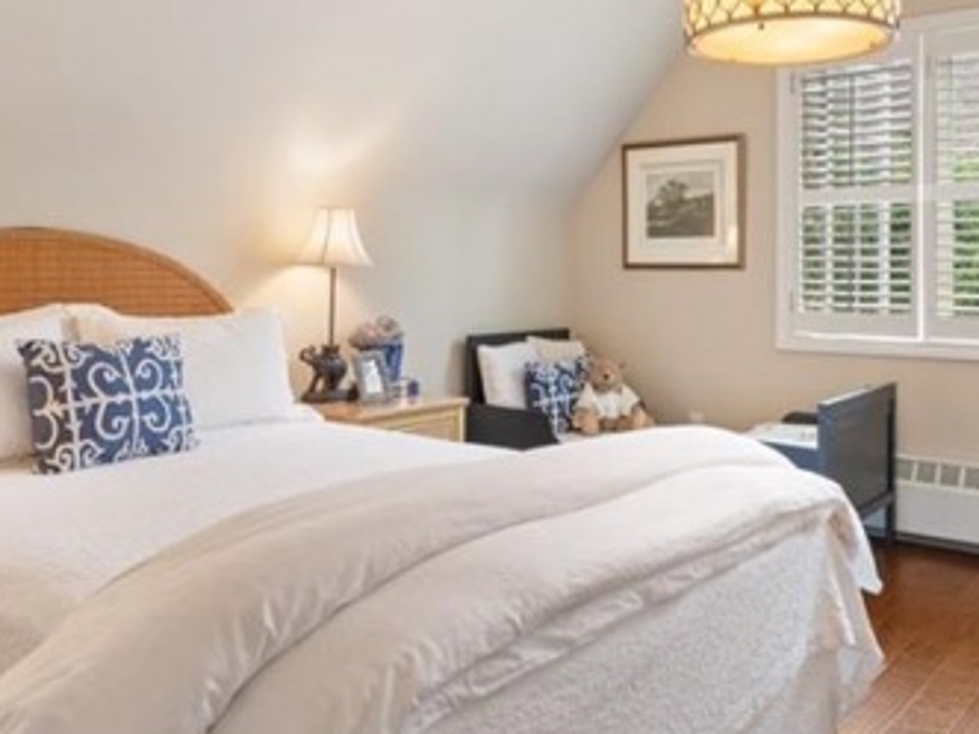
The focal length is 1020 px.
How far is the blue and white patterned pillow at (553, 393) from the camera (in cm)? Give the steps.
Endpoints: (556, 360), (557, 438)
Physical size ~ 35.8 cm
Size in pixels = sqrt((557 - 556)**2 + (438 - 360)**2) = 78 px
Depth = focal length * physical size / size in pixels = 1020 * 35.8 / 78 = 468.2 cm
